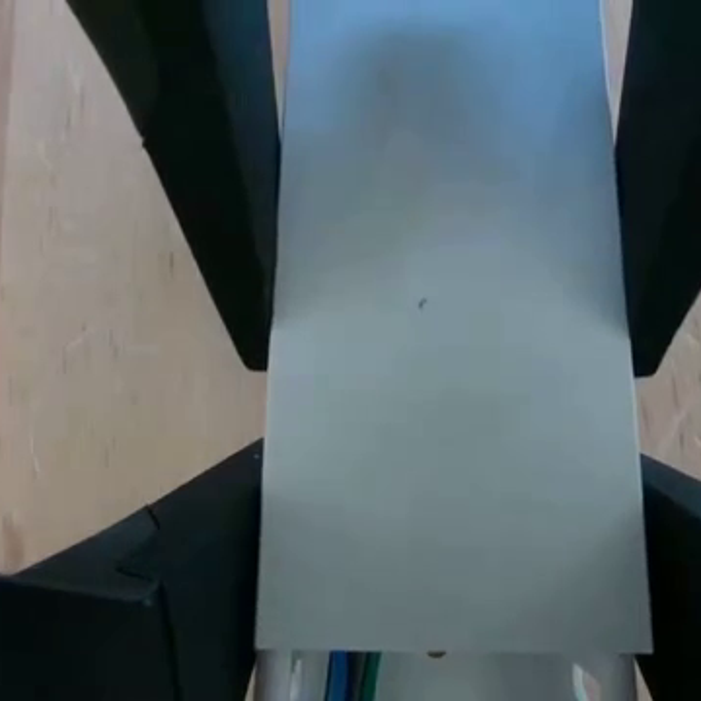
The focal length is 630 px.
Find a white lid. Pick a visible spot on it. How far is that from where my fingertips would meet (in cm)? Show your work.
Where the fingertips would meet: pixel (439, 466), depth ≈ 11.0 cm
White lid: pixel (454, 370), depth ≈ 8.6 cm
Forward = object depth - fingertip depth = 8.6 - 11.0 = -2.4 cm
Right of the fingertips ≈ 0.0 cm
Down from the fingertips ≈ -1.7 cm
Distance = √(forward² + right² + down²) = √((-2.4)² + 0.0² + (-1.7)²) = 2.9 cm
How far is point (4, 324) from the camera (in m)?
0.143
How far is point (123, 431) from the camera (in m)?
0.138
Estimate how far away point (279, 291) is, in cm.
8.9
